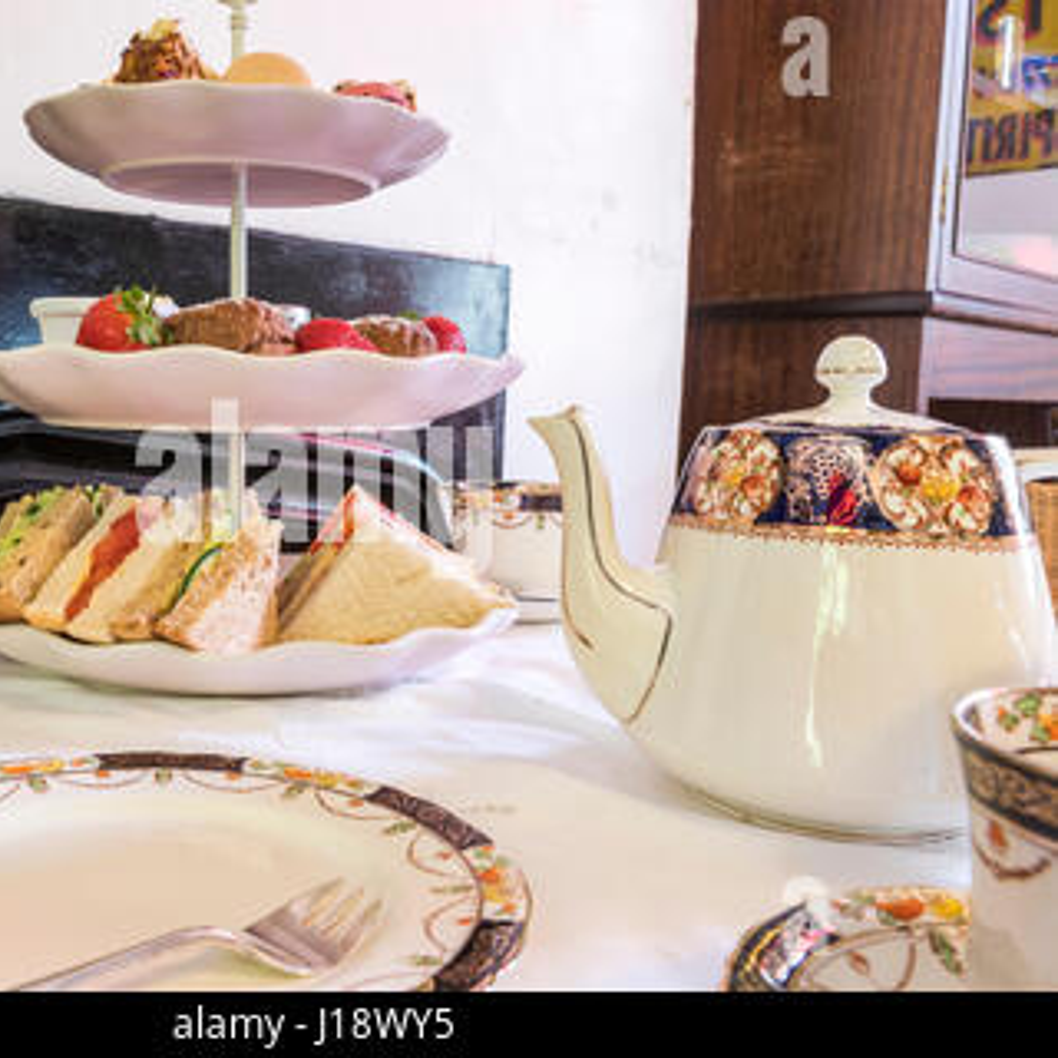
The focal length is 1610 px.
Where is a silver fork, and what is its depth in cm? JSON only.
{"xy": [259, 940], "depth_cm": 35.0}
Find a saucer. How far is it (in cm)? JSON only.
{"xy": [857, 943], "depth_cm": 33.9}
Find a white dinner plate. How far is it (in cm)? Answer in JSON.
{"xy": [104, 881], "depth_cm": 39.4}
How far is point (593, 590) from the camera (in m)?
0.46
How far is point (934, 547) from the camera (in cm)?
40.8
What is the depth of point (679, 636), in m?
0.44
